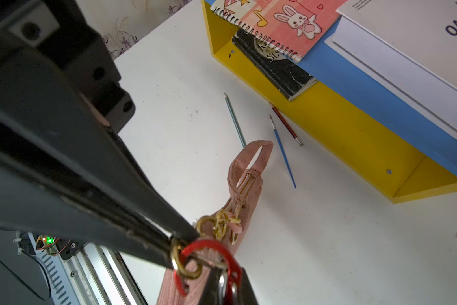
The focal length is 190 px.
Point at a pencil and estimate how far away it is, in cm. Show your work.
Pixel: (296, 138)
Opposite edges: (271, 104), (302, 145)
Size in pixels = sqrt((302 - 271)^2 + (145 - 104)^2) = 51 px
True size ≈ 11.1 cm
Depth = focal length * true size / size in pixels = 190 * 11.1 / 51 = 41.4 cm
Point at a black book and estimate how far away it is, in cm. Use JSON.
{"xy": [290, 79], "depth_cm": 41.8}
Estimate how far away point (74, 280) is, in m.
0.375
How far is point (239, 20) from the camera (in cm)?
31.9
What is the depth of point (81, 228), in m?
0.061
